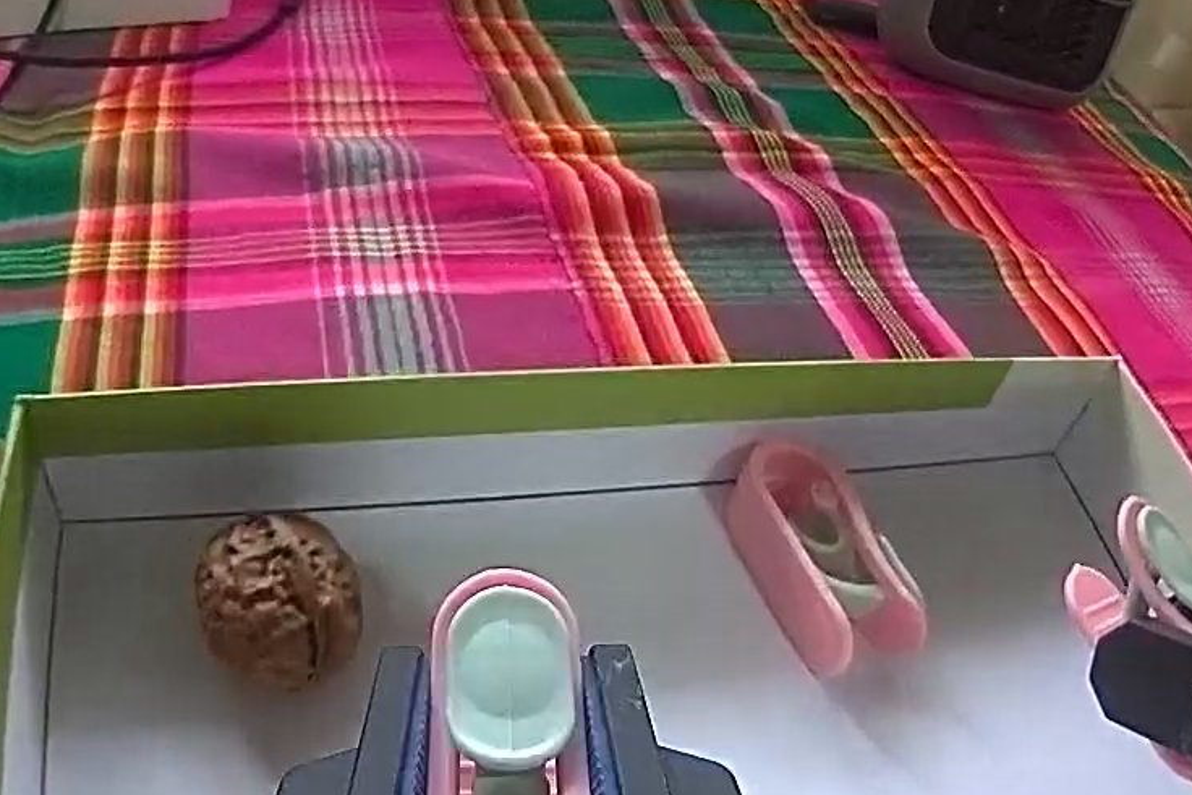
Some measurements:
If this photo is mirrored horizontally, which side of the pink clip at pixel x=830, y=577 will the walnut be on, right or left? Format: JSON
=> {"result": "right"}
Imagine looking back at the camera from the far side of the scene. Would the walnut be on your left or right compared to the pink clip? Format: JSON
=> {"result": "right"}
